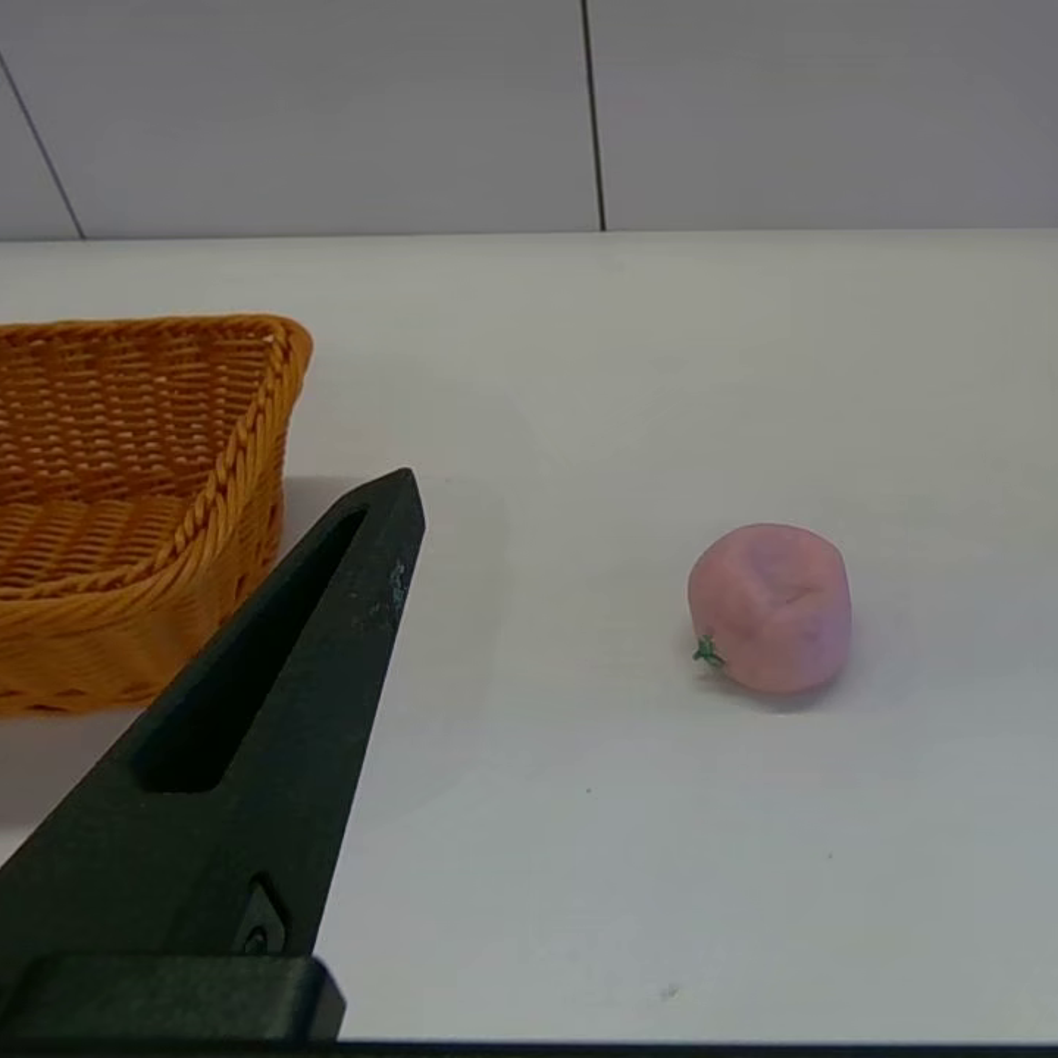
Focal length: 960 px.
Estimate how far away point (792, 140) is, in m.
0.67
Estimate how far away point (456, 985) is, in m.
0.31
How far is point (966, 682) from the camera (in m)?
0.40
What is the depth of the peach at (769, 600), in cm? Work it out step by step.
Real size ~ 6.8 cm
Edges: (769, 525), (769, 692)
Size in pixels = 692 - 525 = 167 px
Depth = focal length * real size / size in pixels = 960 * 6.8 / 167 = 39.1 cm
